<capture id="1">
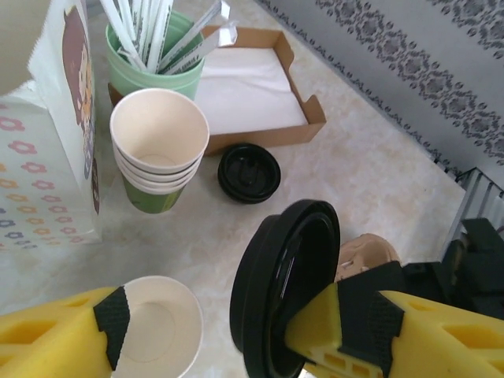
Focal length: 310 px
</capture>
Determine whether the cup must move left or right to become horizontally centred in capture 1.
right
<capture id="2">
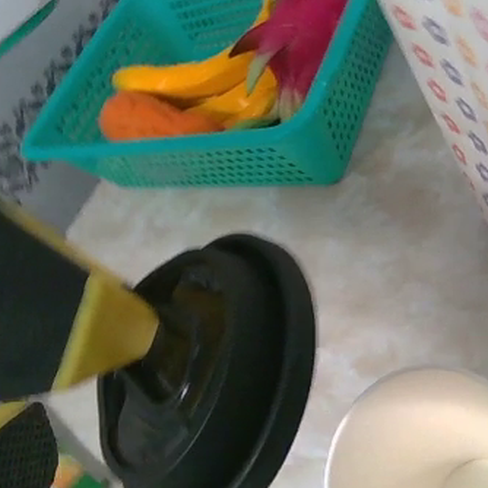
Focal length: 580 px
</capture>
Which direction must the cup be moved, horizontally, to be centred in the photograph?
left
